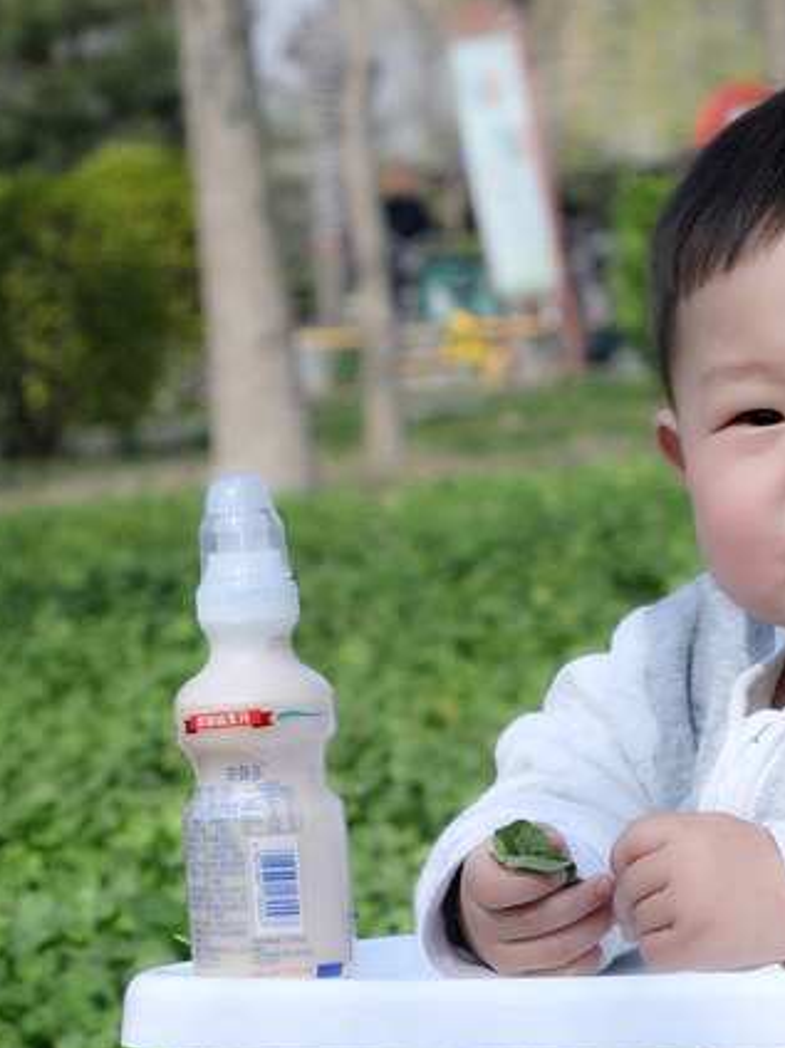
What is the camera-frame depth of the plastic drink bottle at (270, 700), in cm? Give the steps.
Opposite edges: (242, 472), (274, 978)
Actual span across the view ≈ 35.6 cm
Span in the image = √((274 - 242)² + (978 - 472)²) = 507 px
Focal length ≈ 3010 px
Distance from the camera = focal length · actual span / span in the image = 3010 · 35.6 / 507 = 211.4 cm
